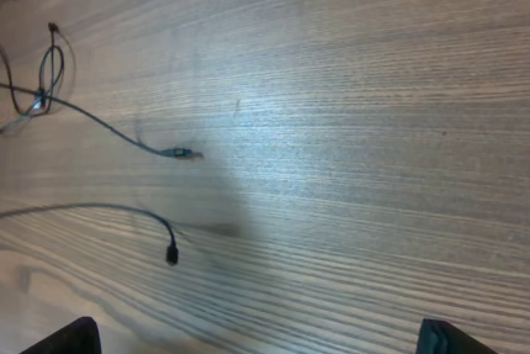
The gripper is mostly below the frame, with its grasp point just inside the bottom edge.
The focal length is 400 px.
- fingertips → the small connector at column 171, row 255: 0.373 metres.
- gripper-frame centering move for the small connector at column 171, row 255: Left by 0.107 metres / down by 0.182 metres.
